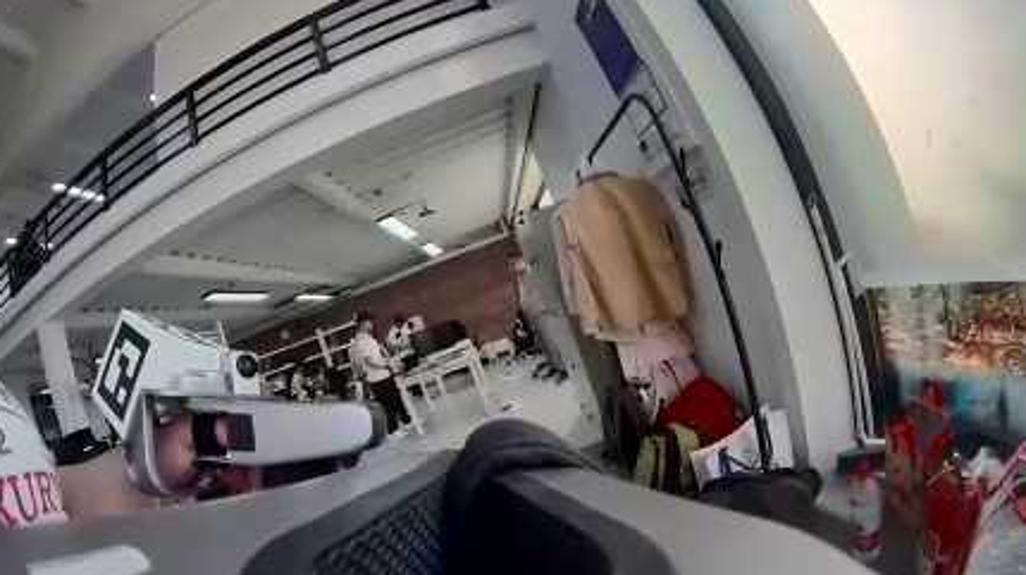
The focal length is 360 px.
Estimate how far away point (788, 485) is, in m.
0.58
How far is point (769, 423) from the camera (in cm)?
100.4
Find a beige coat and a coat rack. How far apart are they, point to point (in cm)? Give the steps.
Beige coat: pixel (623, 280), depth ≈ 158.3 cm
Coat rack: pixel (635, 96), depth ≈ 106.1 cm
Gap in the image plane ≈ 62.9 cm
Depth gap = 158.3 − 106.1 = 52.2 cm
Straight-line distance = √(gap in the image plane² + depth gap²) = √(62.9² + 52.2²) = 81.7 cm
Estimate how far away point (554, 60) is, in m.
2.06
